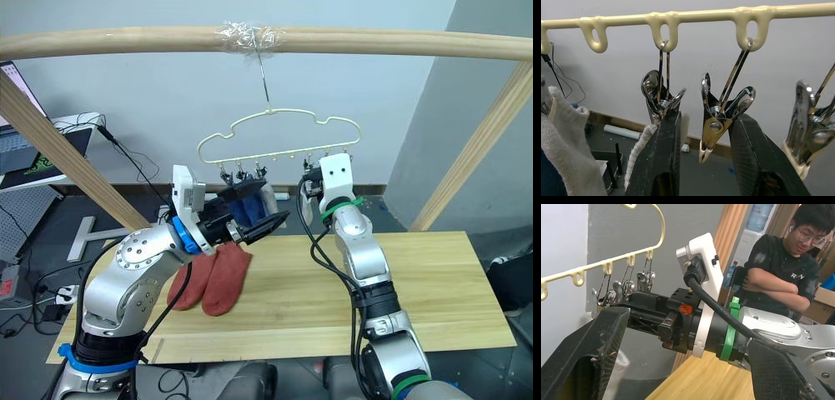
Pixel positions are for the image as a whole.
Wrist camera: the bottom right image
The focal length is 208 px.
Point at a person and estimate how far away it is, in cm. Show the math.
Position in the image: (785, 262)
Opposite edges: (755, 242), (817, 261)
Apparent span = √((817 − 755)² + (261 − 242)²) = 65 px
True span ≈ 33.2 cm
Distance from the camera = focal length × true span / apparent span = 208 × 33.2 / 65 = 106.2 cm
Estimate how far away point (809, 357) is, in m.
0.195
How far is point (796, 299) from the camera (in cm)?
103.0
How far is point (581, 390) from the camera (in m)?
0.063
